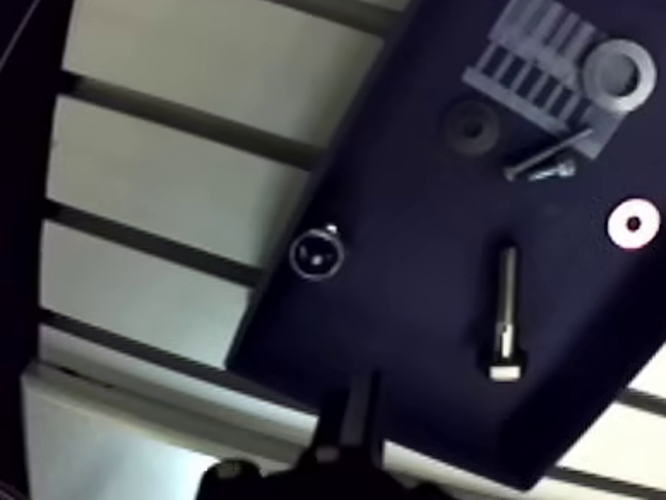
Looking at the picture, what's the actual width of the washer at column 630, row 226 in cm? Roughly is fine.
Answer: 2 cm.
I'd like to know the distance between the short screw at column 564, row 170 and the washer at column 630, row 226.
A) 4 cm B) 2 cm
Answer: A)
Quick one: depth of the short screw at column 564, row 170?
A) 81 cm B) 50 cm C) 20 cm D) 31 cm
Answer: C)
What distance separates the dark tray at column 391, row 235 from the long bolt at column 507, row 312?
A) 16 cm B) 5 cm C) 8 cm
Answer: B)
